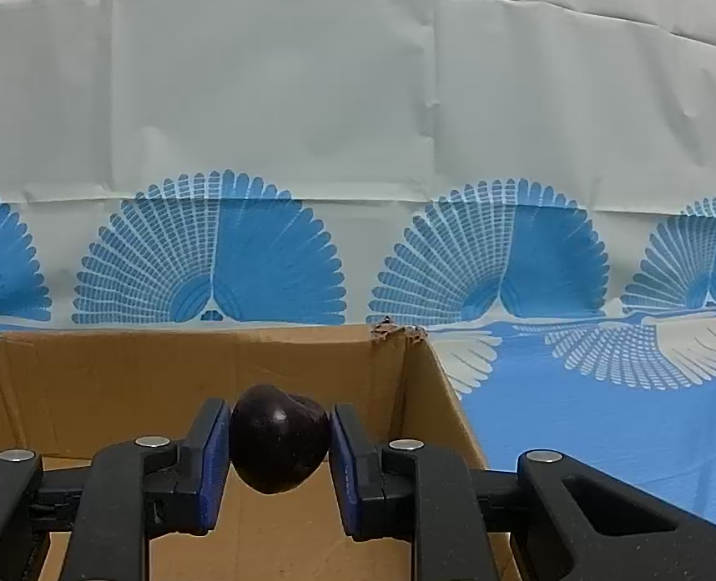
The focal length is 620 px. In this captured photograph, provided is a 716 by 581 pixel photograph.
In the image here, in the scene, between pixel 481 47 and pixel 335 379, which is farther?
pixel 481 47

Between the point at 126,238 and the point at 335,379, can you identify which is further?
the point at 126,238

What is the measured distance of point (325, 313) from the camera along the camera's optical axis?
25.47 inches

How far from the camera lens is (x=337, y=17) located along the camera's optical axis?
23.08 inches

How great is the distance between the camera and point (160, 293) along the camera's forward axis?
2.003 feet

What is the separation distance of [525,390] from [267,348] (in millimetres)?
273

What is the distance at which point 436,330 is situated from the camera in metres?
0.65

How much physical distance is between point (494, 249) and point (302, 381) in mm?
330

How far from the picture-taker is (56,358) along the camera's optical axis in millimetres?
374

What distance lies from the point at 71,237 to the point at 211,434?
540 millimetres

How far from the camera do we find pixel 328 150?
2.008ft

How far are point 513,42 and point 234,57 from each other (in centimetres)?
29.4

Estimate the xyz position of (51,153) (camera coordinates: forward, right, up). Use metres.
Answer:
(0.565, -0.307, 0.139)

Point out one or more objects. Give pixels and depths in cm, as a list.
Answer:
- dark purple plum (279, 447): 12.4 cm
- pale cloth-covered backrest (288, 87): 59.3 cm

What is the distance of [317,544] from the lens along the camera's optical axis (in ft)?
1.16

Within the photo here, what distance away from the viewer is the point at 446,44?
23.93 inches

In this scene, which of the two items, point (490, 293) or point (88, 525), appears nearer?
point (88, 525)

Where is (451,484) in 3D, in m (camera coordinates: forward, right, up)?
(0.088, 0.014, -0.028)
